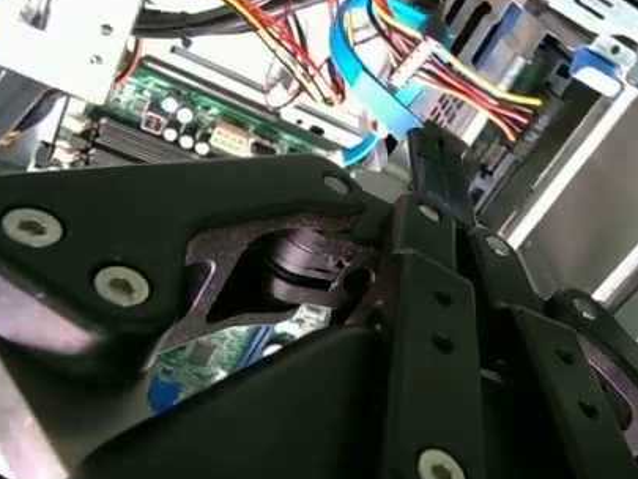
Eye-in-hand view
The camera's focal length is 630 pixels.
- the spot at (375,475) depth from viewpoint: 2.5 in
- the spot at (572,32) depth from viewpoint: 7.8 in
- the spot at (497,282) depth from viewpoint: 4.6 in
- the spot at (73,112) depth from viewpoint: 13.8 in
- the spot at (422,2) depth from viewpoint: 12.0 in
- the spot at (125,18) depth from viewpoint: 7.1 in
